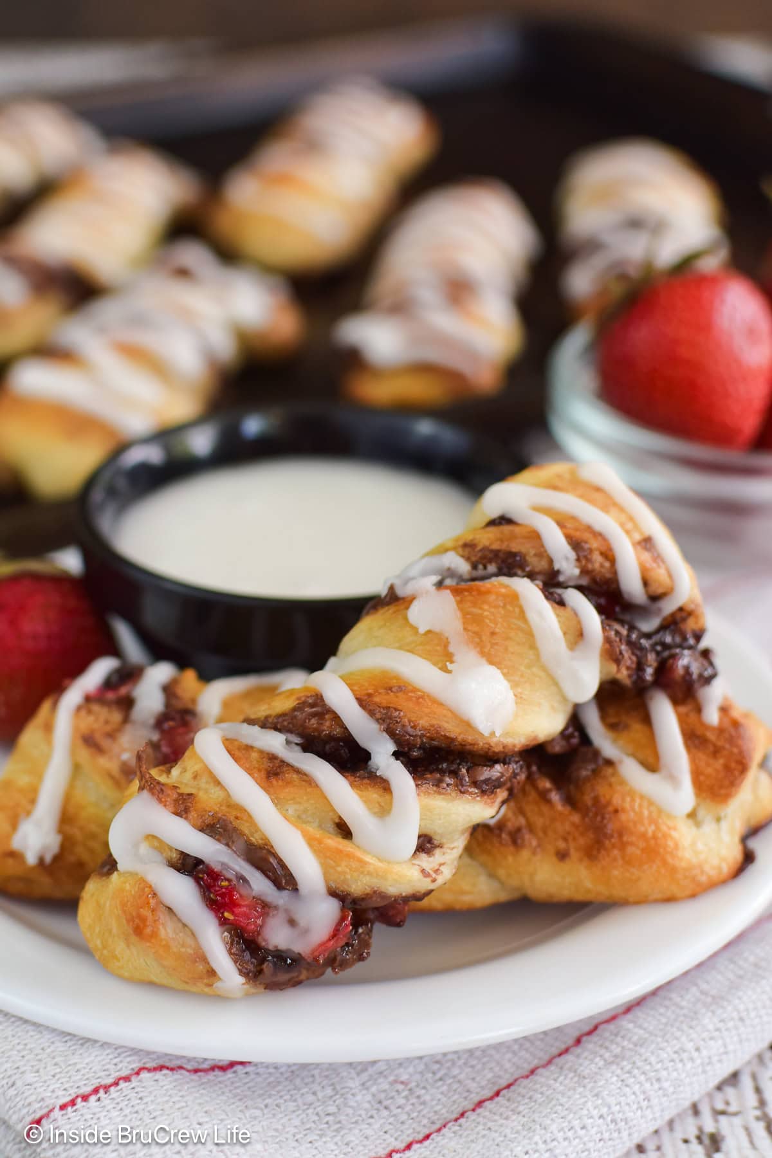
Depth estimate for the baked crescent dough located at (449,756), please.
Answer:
30.9 centimetres or so.
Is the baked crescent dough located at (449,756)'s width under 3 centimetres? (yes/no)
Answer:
No
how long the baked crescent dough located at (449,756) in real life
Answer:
Around 11.1 centimetres long.
